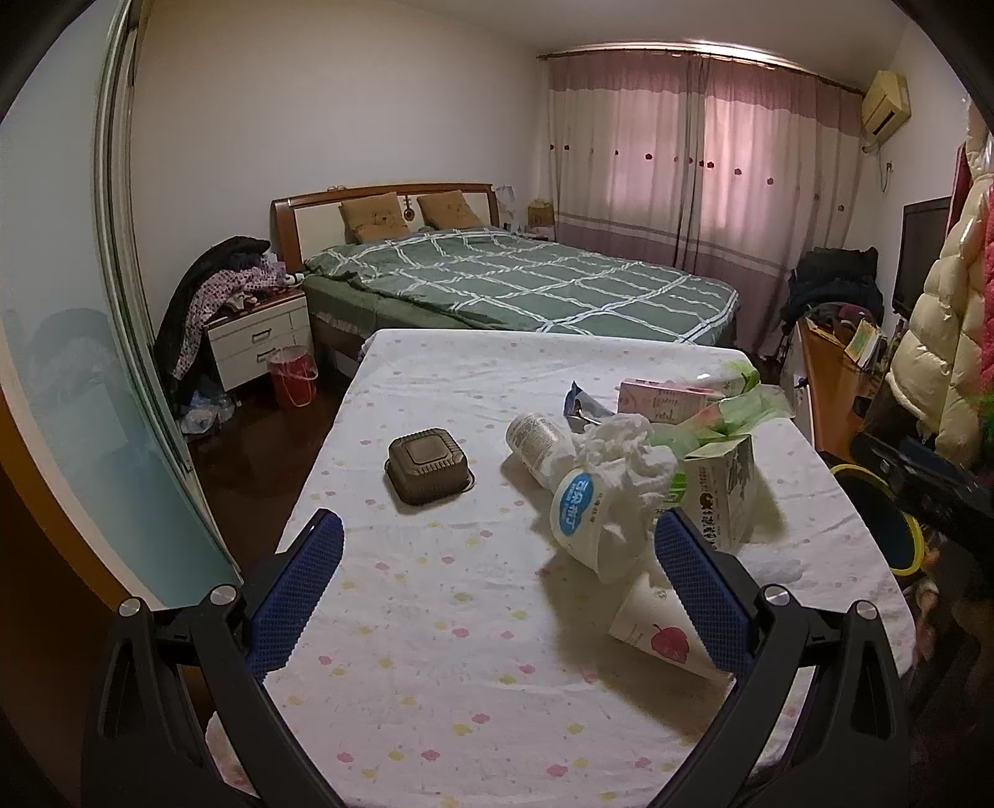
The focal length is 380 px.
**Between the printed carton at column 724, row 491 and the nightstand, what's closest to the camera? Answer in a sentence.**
The printed carton is nearer the lens.

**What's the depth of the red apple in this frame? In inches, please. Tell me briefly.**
Depth: 6.9 inches.

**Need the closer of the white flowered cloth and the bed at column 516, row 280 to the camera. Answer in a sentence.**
The white flowered cloth is the nearer one.

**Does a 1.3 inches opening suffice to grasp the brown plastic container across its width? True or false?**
false

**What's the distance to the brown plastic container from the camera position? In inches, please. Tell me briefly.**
Approximately 12.5 inches.

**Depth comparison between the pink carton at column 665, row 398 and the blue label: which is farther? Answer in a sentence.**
The pink carton is farther.

